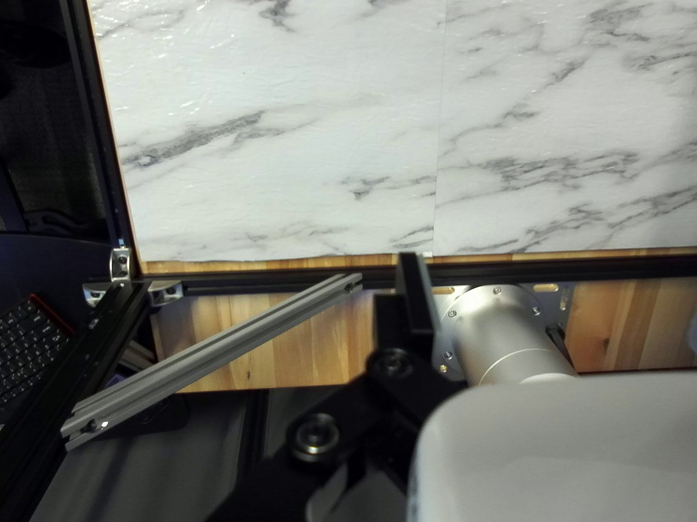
| the point at (18, 183)/the metal strut seen at (209, 357) farther from lens | point at (18, 183) |
| proximity winner the point at (551, 419) vs the point at (111, 182) | point at (551, 419) |
| distance the metal strut seen at (209, 357) to the point at (111, 182) (millimetres) | 212 |
| camera-to-point at (265, 427) distance (millimetres) | 1029 |
